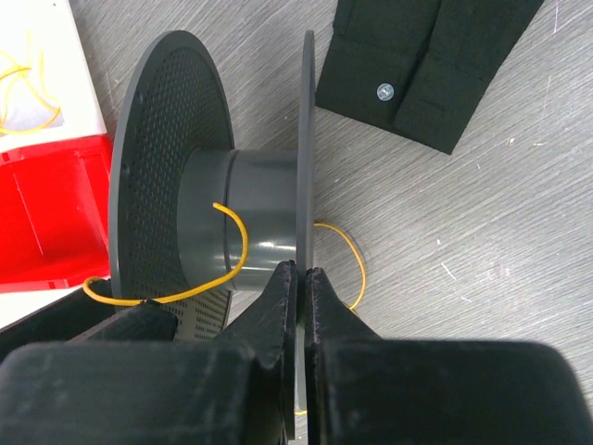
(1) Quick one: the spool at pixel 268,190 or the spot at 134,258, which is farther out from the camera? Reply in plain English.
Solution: The spool at pixel 268,190 is deeper.
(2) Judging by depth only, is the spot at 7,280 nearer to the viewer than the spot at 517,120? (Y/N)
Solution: N
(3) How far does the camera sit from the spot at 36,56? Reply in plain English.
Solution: Around 0.386 meters.
